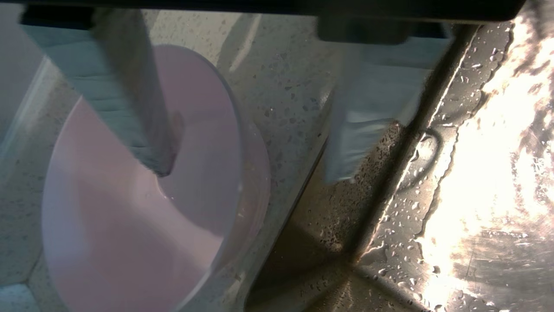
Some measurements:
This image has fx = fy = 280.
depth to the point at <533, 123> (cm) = 28
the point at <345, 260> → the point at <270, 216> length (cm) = 20
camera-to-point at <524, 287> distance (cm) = 27
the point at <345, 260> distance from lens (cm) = 31
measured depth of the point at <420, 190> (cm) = 32
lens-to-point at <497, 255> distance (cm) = 28
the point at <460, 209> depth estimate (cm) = 30
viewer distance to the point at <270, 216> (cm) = 15
